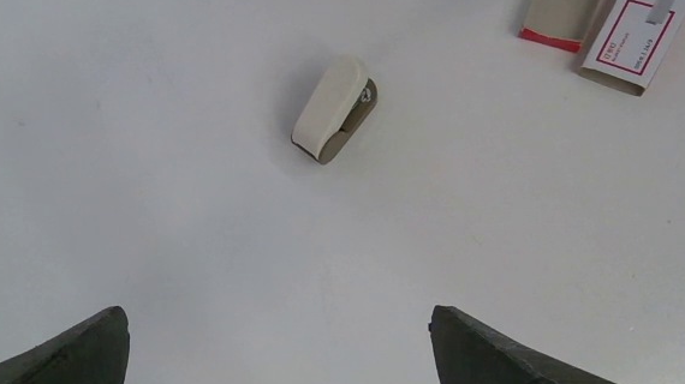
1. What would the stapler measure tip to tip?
0.062 m
